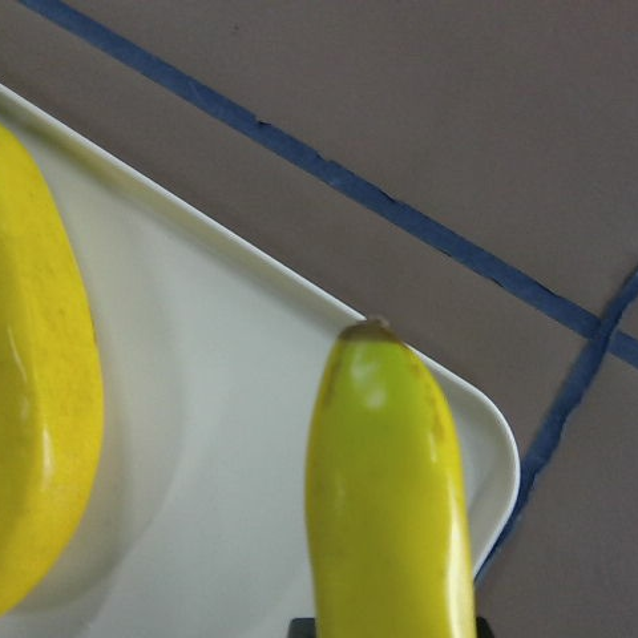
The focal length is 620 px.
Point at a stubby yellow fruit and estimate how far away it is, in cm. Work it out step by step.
Pixel: (16, 517)
Opposite edges: (7, 610), (23, 146)
Size in the image = sqrt((23 - 7)**2 + (610 - 146)**2) = 464 px
Physical size ~ 17.3 cm
Depth = focal length * physical size / size in the image = 620 * 17.3 / 464 = 23.1 cm
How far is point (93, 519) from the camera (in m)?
0.241
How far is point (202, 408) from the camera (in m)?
0.247
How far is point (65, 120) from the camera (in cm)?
26.4
